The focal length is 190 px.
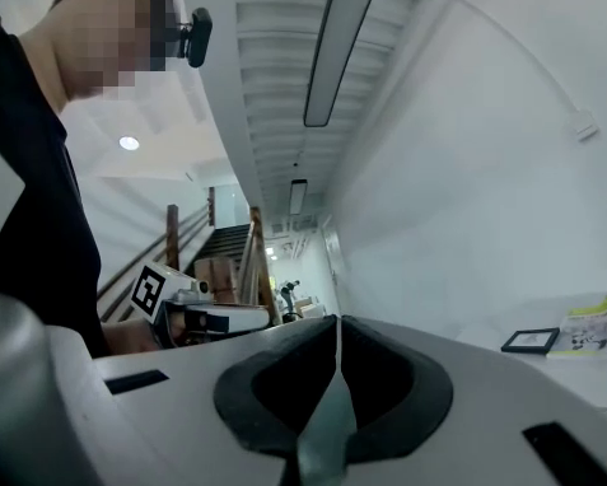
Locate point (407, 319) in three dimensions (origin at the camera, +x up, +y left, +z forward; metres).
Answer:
(-0.730, -0.926, 1.542)

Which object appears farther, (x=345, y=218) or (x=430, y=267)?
(x=345, y=218)

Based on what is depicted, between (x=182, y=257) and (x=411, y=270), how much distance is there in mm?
3427

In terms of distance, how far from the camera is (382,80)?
1.182 meters

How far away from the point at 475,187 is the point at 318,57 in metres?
1.106

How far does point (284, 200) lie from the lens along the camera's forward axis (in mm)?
3610

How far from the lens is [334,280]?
13.097ft

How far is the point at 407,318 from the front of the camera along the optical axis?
1538mm

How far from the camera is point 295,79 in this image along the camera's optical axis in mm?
1247

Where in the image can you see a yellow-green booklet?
[593,328]

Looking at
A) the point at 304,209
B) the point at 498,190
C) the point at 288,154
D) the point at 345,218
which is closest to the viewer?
the point at 498,190

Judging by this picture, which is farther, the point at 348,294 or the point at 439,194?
the point at 348,294

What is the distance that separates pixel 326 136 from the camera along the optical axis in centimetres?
200.7

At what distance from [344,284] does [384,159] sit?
240.6 centimetres

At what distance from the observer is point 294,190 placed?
252.2 cm

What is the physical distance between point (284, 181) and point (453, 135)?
2.447 metres

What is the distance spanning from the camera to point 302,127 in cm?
182.2

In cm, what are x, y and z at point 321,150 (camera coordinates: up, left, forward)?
(116.2, -19.7, 225.9)
